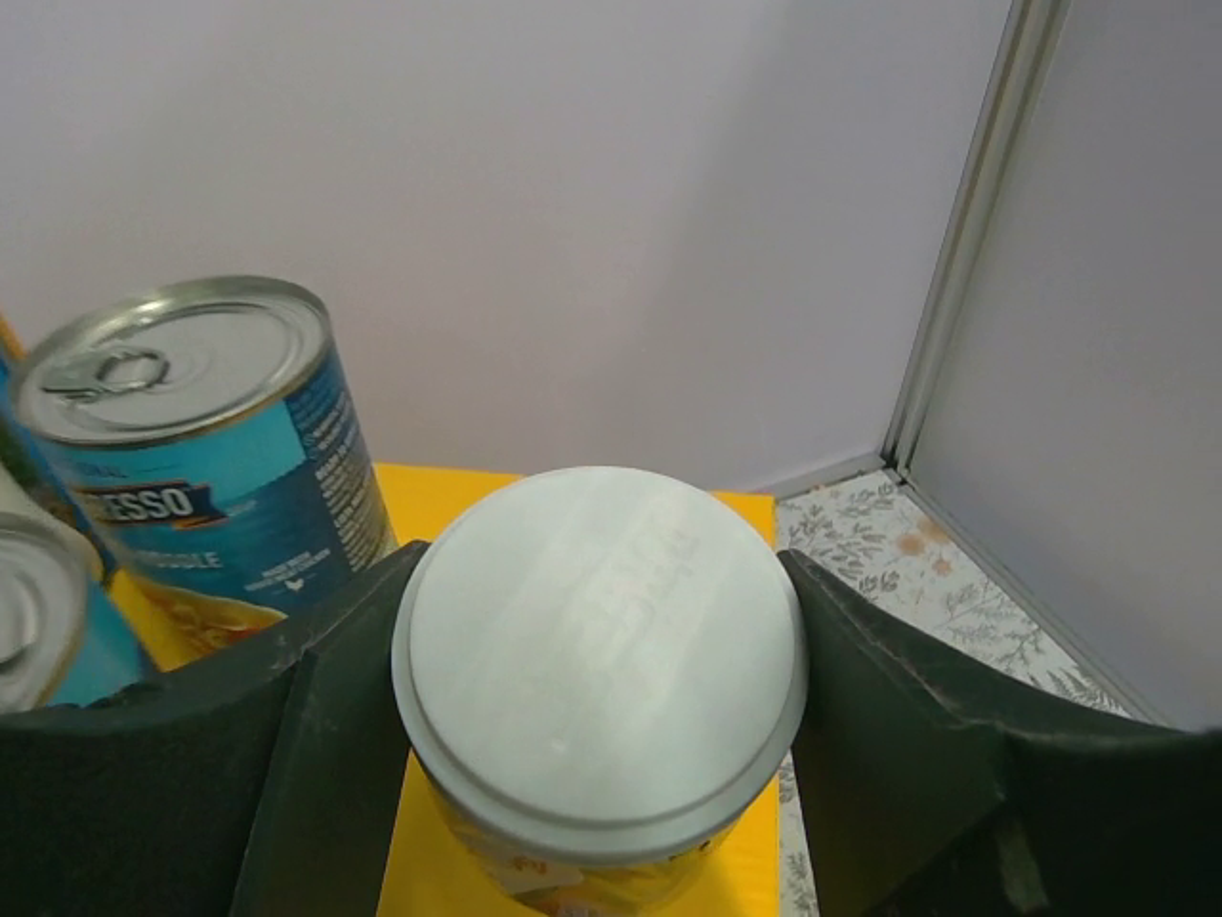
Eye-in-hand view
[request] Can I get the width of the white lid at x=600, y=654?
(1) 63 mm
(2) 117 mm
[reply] 1
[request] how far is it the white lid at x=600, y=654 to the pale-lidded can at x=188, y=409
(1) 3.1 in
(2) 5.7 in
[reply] 2
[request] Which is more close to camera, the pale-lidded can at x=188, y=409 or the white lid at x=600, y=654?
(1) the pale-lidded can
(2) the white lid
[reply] 2
